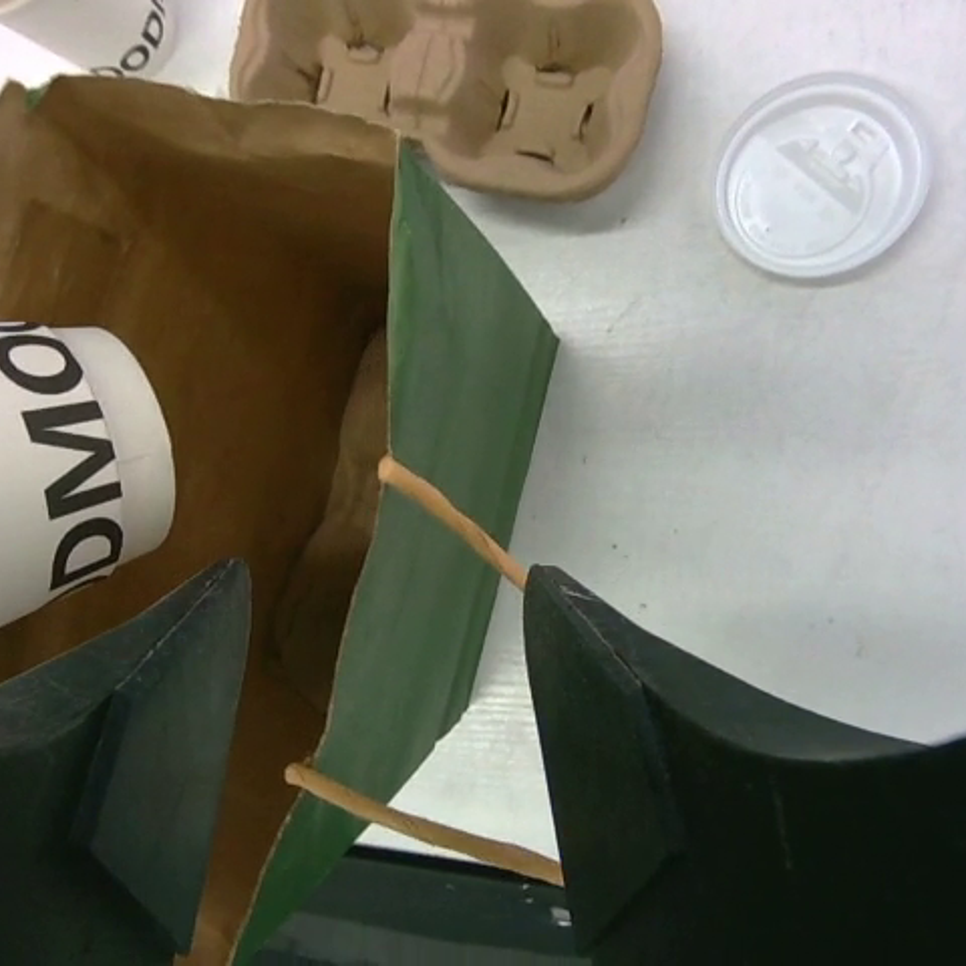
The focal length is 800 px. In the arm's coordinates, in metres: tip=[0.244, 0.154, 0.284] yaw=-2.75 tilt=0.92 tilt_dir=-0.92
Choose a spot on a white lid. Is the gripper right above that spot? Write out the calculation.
White lid: pixel (826, 166)
Going straight down, the gripper lands at: (563, 523)
Offset right in the picture ≈ 0.125 m
Offset up in the picture ≈ 0.172 m
Picture right, in the arm's axes = (cos(yaw), sin(yaw)) = (cos(-2.75), sin(-2.75)) = (-0.924, -0.382)
Picture up, in the arm's axes = (-sin(yaw), cos(yaw)) = (0.382, -0.924)
Move = offset right × picture right + offset up × picture up = 0.125 × (-0.924, -0.382) + 0.172 × (0.382, -0.924) = (-0.050, -0.207) m
Goal = tip + move = (0.244, 0.154) + (-0.050, -0.207) = (0.194, -0.053) m
Length of the move = √((-0.050)² + (-0.207)²) = 0.213 m
Lined up (within 0.02 m)? 0.213 ≥ 0.02, so no
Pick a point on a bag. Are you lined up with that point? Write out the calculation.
Bag: pixel (244, 240)
Going straight down, the gripper lands at: (563, 523)
Offset right in the picture ≈ -0.101 m
Offset up in the picture ≈ 0.112 m
Picture right, in the arm's axes = (cos(yaw), sin(yaw)) = (cos(-2.75), sin(-2.75)) = (-0.924, -0.382)
Picture up, in the arm's axes = (-sin(yaw), cos(yaw)) = (0.382, -0.924)
Move = offset right × picture right + offset up × picture up = -0.101 × (-0.924, -0.382) + 0.112 × (0.382, -0.924) = (0.136, -0.065) m
Goal = tip + move = (0.244, 0.154) + (0.136, -0.065) = (0.380, 0.089) m
Length of the move = √(0.136² + (-0.065)²) = 0.151 m
Lined up (within 0.02 m)? 0.151 ≥ 0.02, so no
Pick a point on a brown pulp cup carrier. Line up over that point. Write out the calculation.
Brown pulp cup carrier: pixel (520, 95)
Going straight down, the gripper lands at: (563, 523)
Offset right in the picture ≈ -0.020 m
Offset up in the picture ≈ 0.222 m
Picture right, in the arm's axes = (cos(yaw), sin(yaw)) = (cos(-2.75), sin(-2.75)) = (-0.924, -0.382)
Picture up, in the arm's axes = (-sin(yaw), cos(yaw)) = (0.382, -0.924)
Move = offset right × picture right + offset up × picture up = -0.020 × (-0.924, -0.382) + 0.222 × (0.382, -0.924) = (0.103, -0.197) m
Goal = tip + move = (0.244, 0.154) + (0.103, -0.197) = (0.347, -0.043) m
Length of the move = √(0.103² + (-0.197)²) = 0.222 m
Lined up to begin with (within 0.02 m)? 0.222 ≥ 0.02, so no
